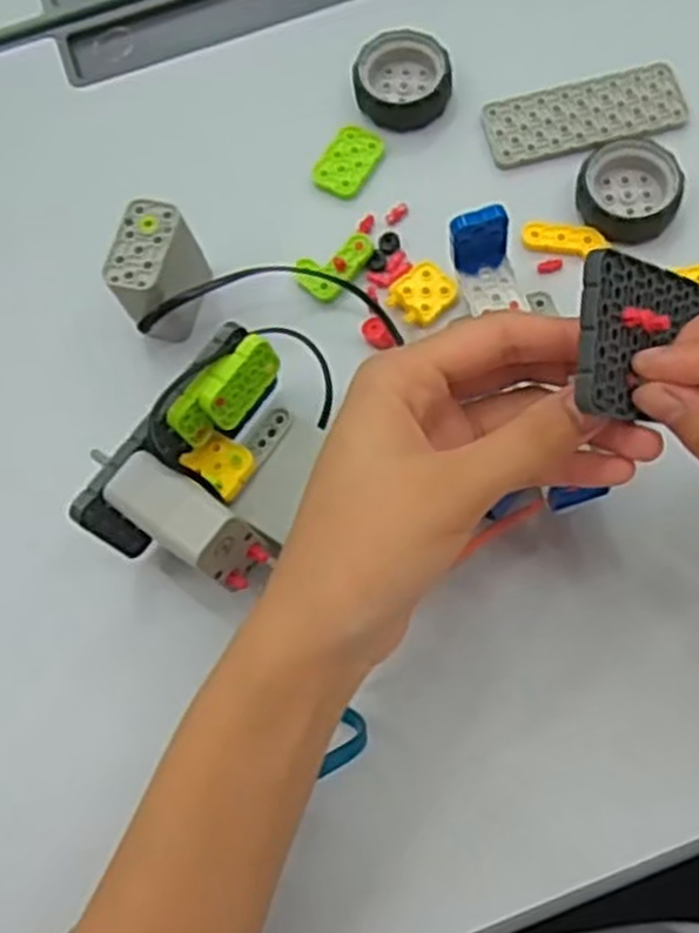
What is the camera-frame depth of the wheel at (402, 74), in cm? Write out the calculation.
Edge pixels: (403, 28), (403, 132)
Physical span parallel to the image plane: about 5.3 cm
Span in pixels = 132 - 28 = 104 px
Focal length: about 900 px
Depth = focal length * physical span / span in pixels = 900 * 5.3 / 104 = 45.9 cm
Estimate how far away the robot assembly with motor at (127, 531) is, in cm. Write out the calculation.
Edge pixels: (232, 322), (232, 590)
Physical span parallel to the image plane: about 11.1 cm
Span in pixels = 590 - 322 = 268 px
Depth = focal length * physical span / span in pixels = 900 * 11.1 / 268 = 37.3 cm
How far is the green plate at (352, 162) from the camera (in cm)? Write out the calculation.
Edge pixels: (370, 129), (326, 193)
Physical span parallel to the image plane: about 3.9 cm
Span in pixels = sqrt((370 - 326)^2 + (193 - 129)^2) = 78 px
Depth = focal length * physical span / span in pixels = 900 * 3.9 / 78 = 45.0 cm
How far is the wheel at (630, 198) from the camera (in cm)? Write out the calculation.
Edge pixels: (575, 191), (684, 191)
Physical span parallel to the image plane: about 5.2 cm
Span in pixels = 684 - 575 = 109 px
Depth = focal length * physical span / span in pixels = 900 * 5.2 / 109 = 42.9 cm
